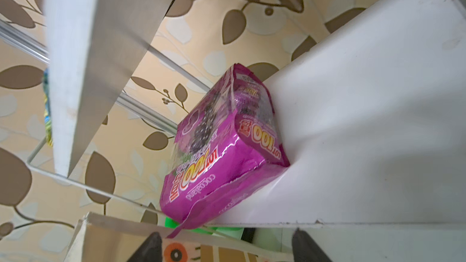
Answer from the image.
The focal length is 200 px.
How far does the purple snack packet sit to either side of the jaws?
0.3 centimeters to the right
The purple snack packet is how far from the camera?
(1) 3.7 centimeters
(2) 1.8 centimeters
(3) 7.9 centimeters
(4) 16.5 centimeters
(4)
